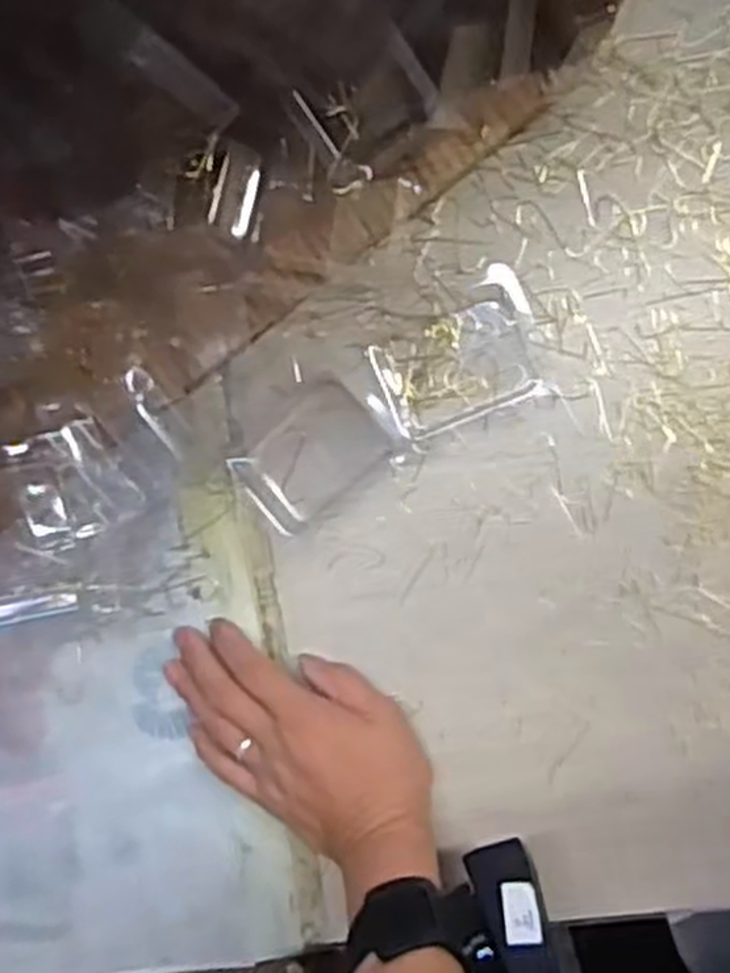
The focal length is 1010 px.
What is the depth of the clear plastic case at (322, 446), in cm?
54.0
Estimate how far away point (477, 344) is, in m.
0.519
